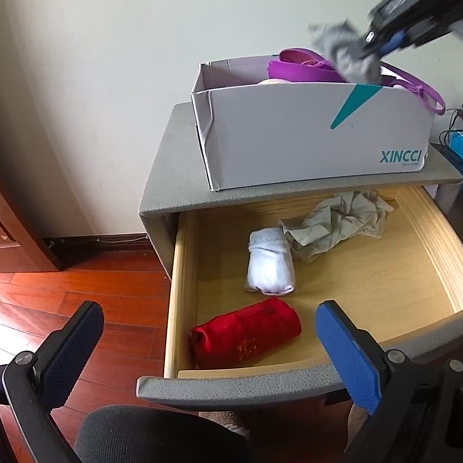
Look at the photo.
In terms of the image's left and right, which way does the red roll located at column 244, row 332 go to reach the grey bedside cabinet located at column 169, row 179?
Left.
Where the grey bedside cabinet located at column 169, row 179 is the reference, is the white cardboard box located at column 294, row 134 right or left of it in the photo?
Right.
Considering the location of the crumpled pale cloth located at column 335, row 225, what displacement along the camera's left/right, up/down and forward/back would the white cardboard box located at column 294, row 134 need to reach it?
Right by 0.098 metres; down by 0.093 metres; forward by 0.104 metres.
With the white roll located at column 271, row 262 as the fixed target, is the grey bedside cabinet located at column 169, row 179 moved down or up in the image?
Down.
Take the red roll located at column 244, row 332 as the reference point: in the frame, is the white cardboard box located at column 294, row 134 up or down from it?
Up.
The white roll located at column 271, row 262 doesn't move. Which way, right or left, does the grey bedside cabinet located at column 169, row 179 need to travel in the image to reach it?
Right.
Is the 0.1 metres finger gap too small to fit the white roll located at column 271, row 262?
Nope.
